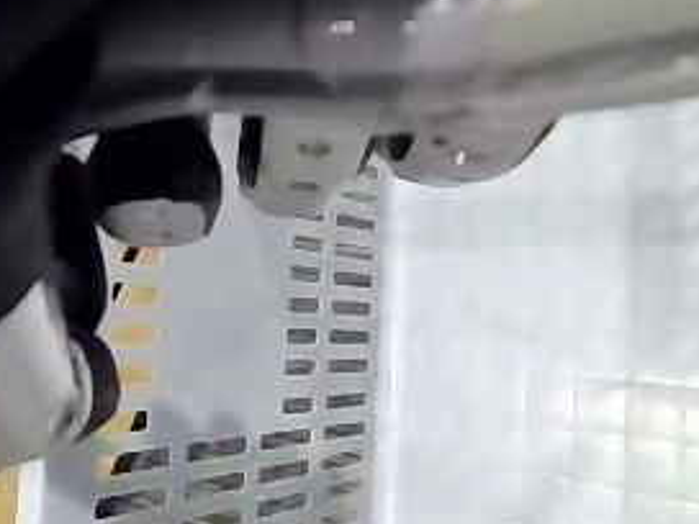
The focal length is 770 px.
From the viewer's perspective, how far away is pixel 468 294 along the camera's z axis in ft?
1.15

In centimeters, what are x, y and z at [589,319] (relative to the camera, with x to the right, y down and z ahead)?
(8.9, 2.2, 33.3)

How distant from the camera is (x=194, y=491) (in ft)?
0.87

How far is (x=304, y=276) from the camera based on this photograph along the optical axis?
310 millimetres

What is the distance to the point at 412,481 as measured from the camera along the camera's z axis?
35.5cm

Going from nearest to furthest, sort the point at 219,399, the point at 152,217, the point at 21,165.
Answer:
the point at 21,165, the point at 152,217, the point at 219,399

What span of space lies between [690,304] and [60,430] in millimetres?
274

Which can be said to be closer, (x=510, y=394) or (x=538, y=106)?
(x=538, y=106)

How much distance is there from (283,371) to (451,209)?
0.10 metres

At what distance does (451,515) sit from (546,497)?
0.04m

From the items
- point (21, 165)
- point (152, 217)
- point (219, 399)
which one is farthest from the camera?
point (219, 399)

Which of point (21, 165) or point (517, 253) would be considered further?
point (517, 253)

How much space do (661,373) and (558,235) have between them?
6.1 cm

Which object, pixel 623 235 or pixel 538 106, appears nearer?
pixel 538 106

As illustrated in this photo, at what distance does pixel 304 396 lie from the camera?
1.021ft

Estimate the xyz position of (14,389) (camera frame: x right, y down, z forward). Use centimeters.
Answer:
(-3.7, 1.5, 8.2)

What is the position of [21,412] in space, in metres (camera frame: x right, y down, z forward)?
(-0.038, 0.018, 0.087)

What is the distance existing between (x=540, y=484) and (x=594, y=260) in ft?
0.30

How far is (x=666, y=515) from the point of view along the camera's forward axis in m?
0.32

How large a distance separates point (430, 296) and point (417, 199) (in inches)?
1.69

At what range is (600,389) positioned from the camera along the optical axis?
1.088 feet

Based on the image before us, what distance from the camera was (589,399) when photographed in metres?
0.33

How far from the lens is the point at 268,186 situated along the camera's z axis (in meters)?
0.12
